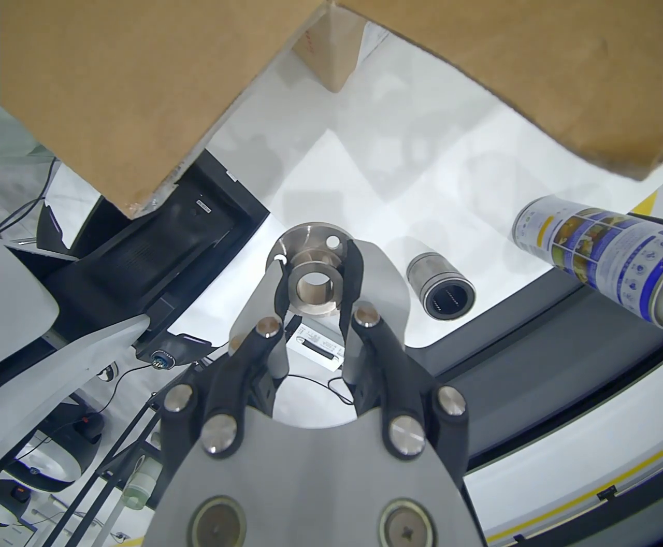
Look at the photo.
Input: Find the distance between the linear bearing at (441, 288) and the camera. Report lengths in m. Number only.
Output: 0.239
Input: whether the point at (298, 327) is farther from the viewer than the point at (235, 82)
Output: Yes.
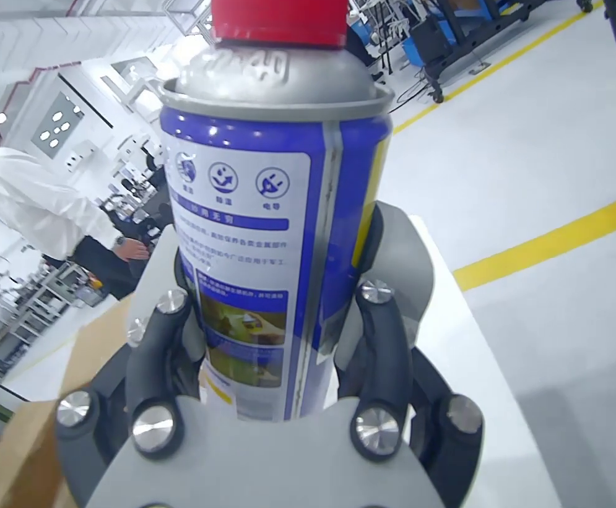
Input: Find the distance between the can at (277, 208) and the camera. Report lengths in m. Number only.
Output: 0.066
Input: whether the point at (175, 172) is farther from the viewer than the point at (337, 307)
Output: No.
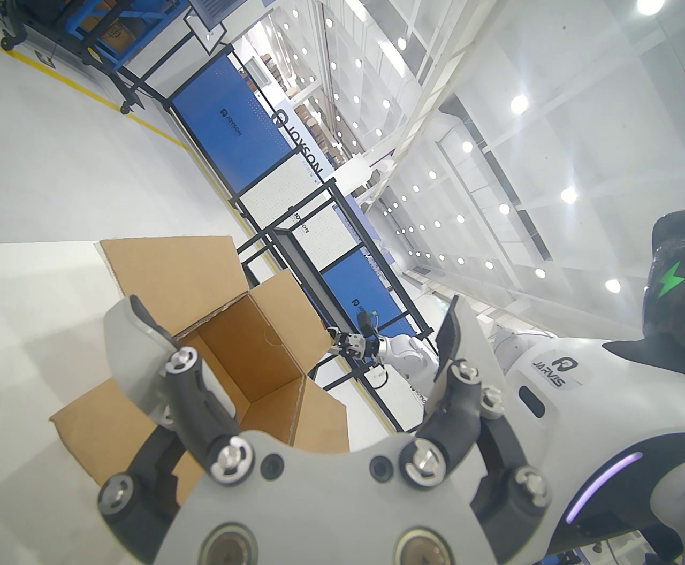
Input: Find the distance between the box at (250, 343) and the camera. Report lengths in m. Number only.
Output: 0.569
Input: whether the point at (214, 134) is farther from the viewer than the point at (108, 54)
Output: Yes.
